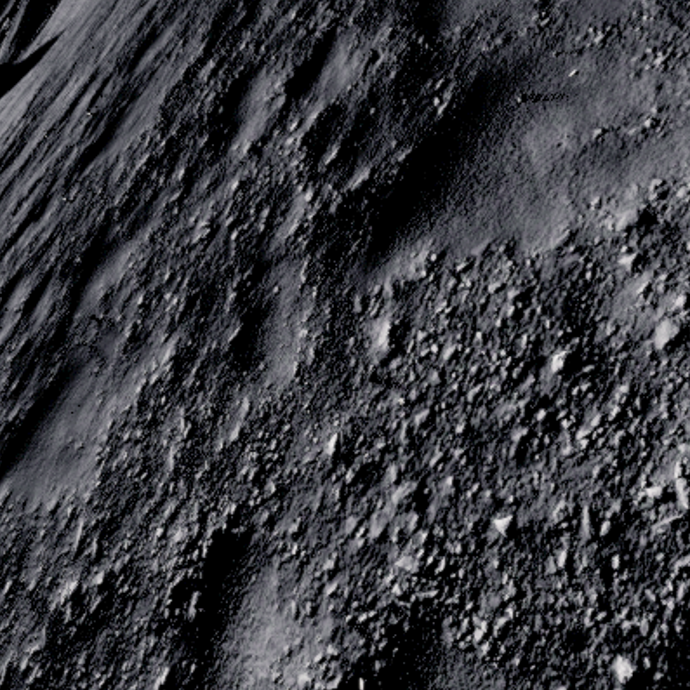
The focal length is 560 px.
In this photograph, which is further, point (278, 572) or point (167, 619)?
point (167, 619)

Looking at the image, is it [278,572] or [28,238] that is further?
[28,238]

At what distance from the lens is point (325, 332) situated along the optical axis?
2972 mm

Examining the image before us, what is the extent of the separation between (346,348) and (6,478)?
3.69 metres

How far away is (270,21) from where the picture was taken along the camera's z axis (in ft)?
17.0

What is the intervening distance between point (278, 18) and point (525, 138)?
3574 mm

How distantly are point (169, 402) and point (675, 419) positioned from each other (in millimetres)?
2891

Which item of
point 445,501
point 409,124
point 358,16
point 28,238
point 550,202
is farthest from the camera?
point 28,238

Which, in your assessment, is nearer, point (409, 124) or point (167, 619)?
point (167, 619)

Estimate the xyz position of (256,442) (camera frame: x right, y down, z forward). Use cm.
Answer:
(-47, 51, 298)

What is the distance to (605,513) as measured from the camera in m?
1.81

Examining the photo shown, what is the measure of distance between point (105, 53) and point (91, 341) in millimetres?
7372

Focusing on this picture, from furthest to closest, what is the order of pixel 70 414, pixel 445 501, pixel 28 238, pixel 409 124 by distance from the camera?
pixel 28 238
pixel 70 414
pixel 409 124
pixel 445 501

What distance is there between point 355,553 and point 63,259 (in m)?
5.30

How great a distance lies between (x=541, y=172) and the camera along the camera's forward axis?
2481 mm

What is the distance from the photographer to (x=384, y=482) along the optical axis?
2.38 metres

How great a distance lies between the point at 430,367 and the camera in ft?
8.07

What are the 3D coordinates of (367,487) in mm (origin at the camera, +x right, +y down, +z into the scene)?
(93, 600, 2422)

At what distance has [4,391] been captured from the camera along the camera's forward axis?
569cm

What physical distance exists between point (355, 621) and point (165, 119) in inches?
215

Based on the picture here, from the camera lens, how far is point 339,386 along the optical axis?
2.76 meters

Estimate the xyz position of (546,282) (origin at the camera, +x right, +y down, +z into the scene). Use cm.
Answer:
(82, -26, 226)

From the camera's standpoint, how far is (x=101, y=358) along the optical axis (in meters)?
4.56
